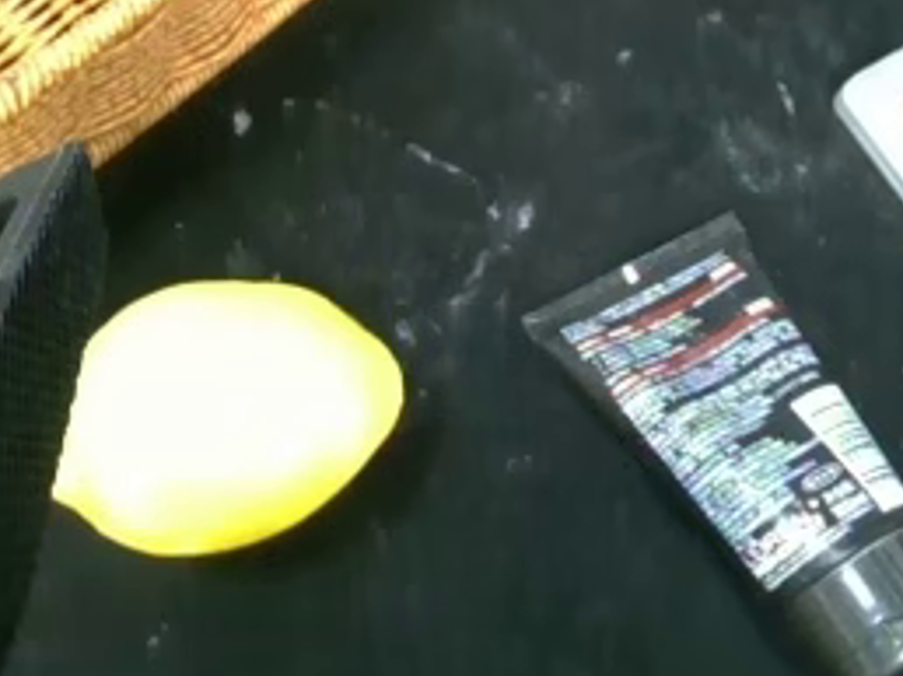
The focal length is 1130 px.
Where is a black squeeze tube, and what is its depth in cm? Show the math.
Pixel: (670, 334)
Edge pixels: (693, 506), (850, 407)
Apparent size = √((850 - 693)² + (506 - 407)²) = 186 px
Actual size ≈ 5.1 cm
Depth = focal length × actual size / apparent size = 1130 × 5.1 / 186 = 31.0 cm
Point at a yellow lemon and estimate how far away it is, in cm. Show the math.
Pixel: (232, 415)
Edge pixels: (203, 551), (264, 285)
Apparent size = √((264 - 203)² + (551 - 285)²) = 273 px
Actual size ≈ 6.4 cm
Depth = focal length × actual size / apparent size = 1130 × 6.4 / 273 = 26.5 cm
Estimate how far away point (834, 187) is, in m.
0.364
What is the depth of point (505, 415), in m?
0.324
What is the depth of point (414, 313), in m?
0.331
